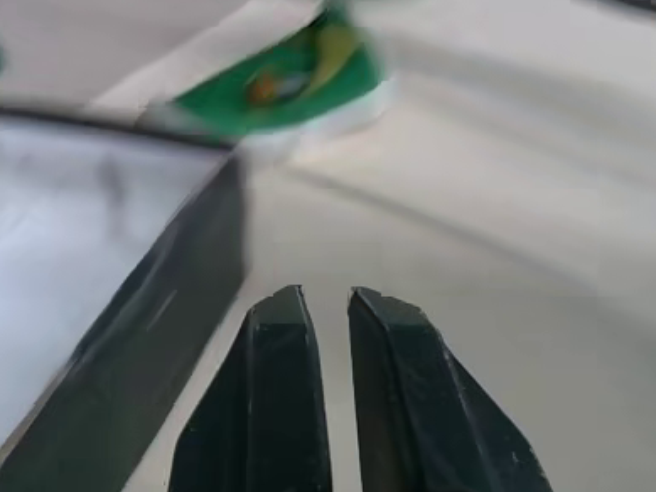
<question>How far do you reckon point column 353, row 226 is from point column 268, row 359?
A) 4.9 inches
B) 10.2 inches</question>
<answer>B)</answer>
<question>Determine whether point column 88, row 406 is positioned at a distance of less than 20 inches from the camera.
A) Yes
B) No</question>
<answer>A)</answer>
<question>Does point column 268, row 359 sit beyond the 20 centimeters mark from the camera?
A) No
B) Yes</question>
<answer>A)</answer>
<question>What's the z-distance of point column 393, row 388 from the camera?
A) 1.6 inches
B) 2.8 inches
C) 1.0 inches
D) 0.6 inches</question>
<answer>B)</answer>
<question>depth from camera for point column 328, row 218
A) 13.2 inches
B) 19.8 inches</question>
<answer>A)</answer>
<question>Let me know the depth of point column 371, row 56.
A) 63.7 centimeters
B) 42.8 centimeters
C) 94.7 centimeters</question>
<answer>B)</answer>
